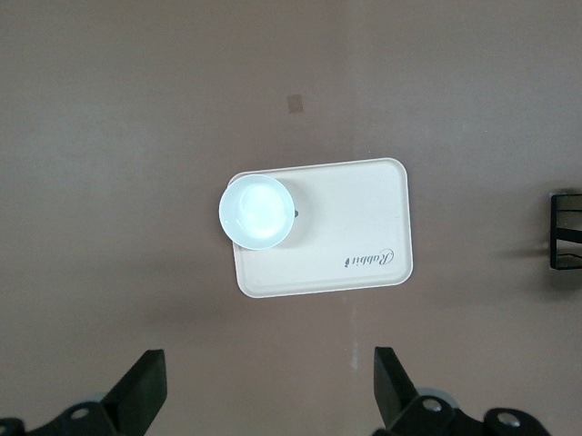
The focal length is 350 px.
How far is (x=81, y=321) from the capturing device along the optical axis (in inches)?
24.81

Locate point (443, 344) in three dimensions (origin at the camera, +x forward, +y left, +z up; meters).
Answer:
(0.626, -0.267, -0.220)

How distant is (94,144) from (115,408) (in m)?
0.596

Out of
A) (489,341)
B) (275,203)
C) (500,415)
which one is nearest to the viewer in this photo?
(500,415)

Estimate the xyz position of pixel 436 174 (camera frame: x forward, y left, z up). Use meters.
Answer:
(0.598, -0.243, 0.080)

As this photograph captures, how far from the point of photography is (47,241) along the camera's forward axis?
61.7 centimetres

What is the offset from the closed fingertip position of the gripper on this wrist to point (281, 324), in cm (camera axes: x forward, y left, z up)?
(46.2, 1.2, -12.1)

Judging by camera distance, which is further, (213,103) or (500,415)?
(213,103)

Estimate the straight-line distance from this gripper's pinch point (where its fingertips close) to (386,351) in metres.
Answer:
0.054

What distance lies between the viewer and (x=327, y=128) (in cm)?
59.1

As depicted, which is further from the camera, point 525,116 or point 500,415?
point 525,116

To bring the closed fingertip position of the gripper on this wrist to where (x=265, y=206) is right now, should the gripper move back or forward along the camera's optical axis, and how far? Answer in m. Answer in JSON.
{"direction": "forward", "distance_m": 0.423}

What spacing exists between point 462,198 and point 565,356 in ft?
1.128

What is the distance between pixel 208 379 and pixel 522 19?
814mm

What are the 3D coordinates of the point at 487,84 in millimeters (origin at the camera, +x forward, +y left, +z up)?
(581, -323, 228)

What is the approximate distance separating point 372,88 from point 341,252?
0.923 feet

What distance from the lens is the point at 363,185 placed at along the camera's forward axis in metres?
0.599

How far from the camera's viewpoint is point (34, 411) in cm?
64.5

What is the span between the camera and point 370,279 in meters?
0.615

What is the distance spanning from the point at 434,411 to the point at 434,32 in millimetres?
628

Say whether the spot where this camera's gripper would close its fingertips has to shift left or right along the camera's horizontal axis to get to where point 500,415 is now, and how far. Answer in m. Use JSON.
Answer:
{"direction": "right", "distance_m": 0.068}

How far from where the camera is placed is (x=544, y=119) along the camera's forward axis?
1.921 feet

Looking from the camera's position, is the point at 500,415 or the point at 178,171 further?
the point at 178,171

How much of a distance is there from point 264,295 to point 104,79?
1.501ft

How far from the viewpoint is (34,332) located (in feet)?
2.076

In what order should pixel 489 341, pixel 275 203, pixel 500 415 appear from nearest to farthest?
pixel 500 415 < pixel 275 203 < pixel 489 341

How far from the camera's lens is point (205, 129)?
595 mm
